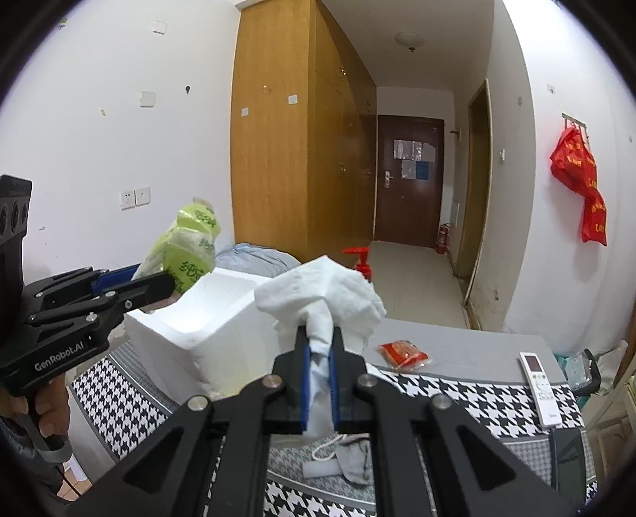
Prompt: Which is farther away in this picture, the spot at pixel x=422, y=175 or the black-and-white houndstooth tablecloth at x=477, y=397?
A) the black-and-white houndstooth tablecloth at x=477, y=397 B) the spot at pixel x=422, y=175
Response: B

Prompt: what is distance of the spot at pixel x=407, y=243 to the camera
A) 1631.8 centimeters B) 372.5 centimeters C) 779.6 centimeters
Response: B

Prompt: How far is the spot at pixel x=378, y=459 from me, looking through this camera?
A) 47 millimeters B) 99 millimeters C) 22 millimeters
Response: A

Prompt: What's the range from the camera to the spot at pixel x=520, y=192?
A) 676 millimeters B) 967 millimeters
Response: B

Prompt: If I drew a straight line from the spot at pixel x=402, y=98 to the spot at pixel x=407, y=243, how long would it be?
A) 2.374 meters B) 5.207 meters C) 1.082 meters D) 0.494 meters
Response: A

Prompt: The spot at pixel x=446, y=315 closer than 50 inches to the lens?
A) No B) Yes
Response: A

